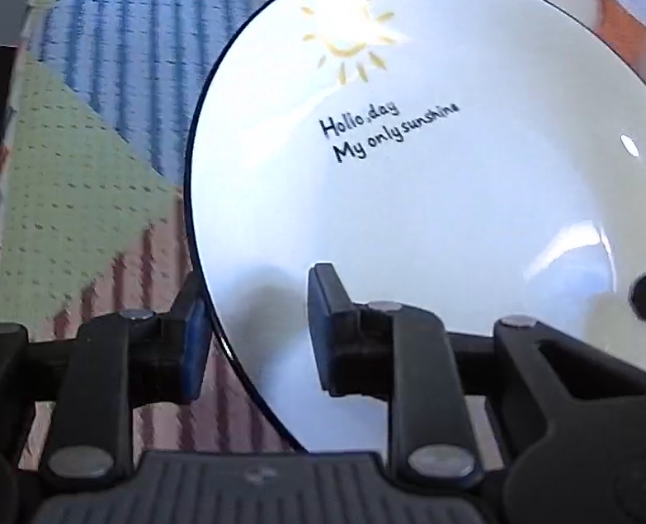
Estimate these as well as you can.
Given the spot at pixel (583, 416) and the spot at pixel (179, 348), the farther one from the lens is the spot at pixel (179, 348).
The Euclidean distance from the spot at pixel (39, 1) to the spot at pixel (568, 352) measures 31 cm.
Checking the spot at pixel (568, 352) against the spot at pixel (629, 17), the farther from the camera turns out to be the spot at pixel (629, 17).
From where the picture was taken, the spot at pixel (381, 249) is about 19 cm away.
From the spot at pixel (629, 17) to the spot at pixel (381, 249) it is 38 cm.
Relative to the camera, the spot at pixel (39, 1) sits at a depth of 28 cm.
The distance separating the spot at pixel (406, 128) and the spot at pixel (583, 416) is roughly 14 cm.
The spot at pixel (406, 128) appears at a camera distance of 20 cm.
